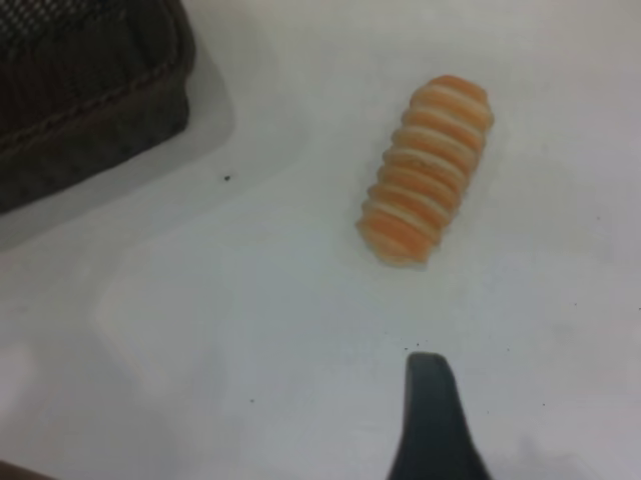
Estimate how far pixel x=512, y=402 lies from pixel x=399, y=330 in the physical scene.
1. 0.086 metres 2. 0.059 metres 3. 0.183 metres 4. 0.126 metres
1

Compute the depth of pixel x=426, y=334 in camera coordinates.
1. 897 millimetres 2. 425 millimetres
2

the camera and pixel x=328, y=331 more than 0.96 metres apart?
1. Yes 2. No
2

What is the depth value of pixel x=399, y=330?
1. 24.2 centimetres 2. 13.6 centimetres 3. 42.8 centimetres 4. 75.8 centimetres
3

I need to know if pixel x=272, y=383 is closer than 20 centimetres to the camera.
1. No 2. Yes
1

